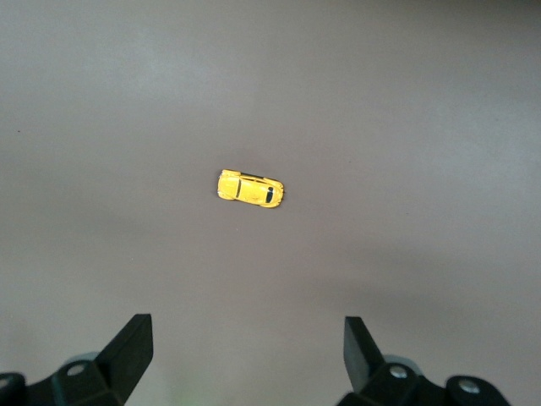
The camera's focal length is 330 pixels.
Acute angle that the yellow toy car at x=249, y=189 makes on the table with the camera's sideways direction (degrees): 11 deg
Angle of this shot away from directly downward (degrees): 10 deg
